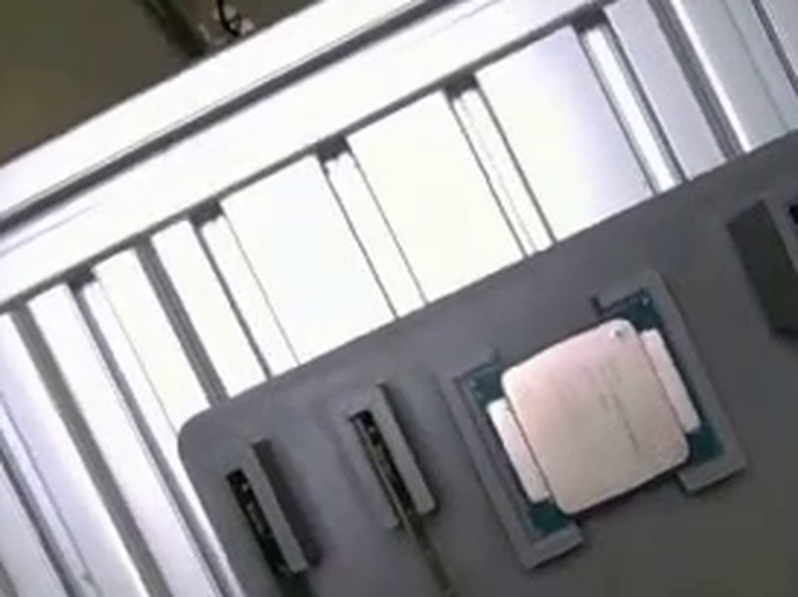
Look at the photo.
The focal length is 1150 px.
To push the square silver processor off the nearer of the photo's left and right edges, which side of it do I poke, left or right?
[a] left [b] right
[a] left
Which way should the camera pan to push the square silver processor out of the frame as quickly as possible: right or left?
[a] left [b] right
[a] left
